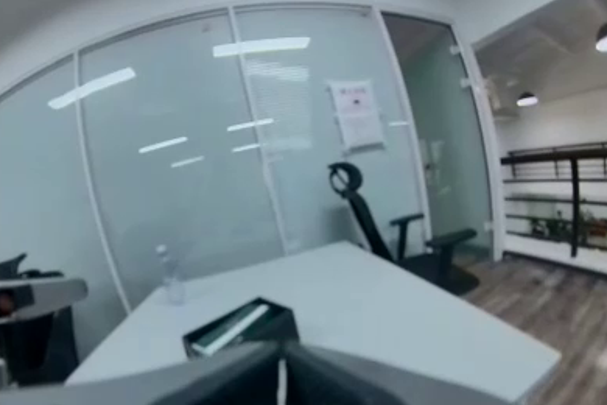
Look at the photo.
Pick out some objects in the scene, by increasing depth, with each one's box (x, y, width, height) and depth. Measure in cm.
1. black box: [182, 298, 117, 60], 42.6 cm
2. clear plastic bottle: [156, 245, 29, 60], 81.3 cm
3. black office chair: [328, 162, 151, 134], 119.7 cm
4. white paper sheet: [328, 79, 56, 72], 141.9 cm

